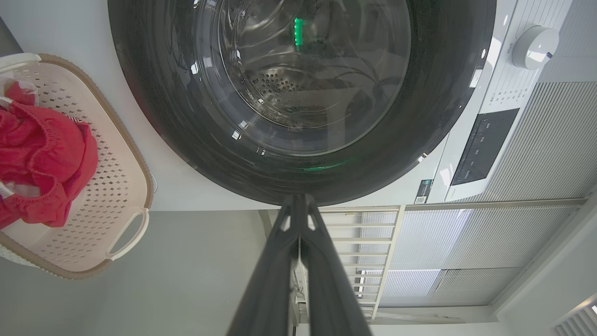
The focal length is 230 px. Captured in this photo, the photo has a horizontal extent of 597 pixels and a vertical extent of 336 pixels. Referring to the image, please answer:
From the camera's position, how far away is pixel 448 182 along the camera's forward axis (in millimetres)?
433

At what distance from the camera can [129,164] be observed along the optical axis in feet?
1.344

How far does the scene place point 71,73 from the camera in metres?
0.312

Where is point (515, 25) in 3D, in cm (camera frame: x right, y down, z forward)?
(27.8, -17.8, 27.3)

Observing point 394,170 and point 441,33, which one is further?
point 394,170

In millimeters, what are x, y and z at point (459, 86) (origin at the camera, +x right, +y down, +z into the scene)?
(203, -97, 280)

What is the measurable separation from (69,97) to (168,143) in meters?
0.161

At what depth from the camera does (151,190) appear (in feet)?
1.412

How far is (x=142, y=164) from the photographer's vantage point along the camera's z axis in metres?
0.414

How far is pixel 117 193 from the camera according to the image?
0.416 meters

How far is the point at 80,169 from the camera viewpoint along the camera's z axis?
334mm

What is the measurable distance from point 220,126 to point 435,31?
330mm

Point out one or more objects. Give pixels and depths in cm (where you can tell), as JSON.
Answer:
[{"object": "door", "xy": [154, 108], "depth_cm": 32.8}, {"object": "basket", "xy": [116, 182], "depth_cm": 41.6}, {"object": "clothes", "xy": [41, 153]}]

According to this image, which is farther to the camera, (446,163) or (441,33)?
(446,163)

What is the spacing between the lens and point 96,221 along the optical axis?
38.6 centimetres

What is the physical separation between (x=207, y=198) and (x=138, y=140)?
169 mm

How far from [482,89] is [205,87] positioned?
418mm
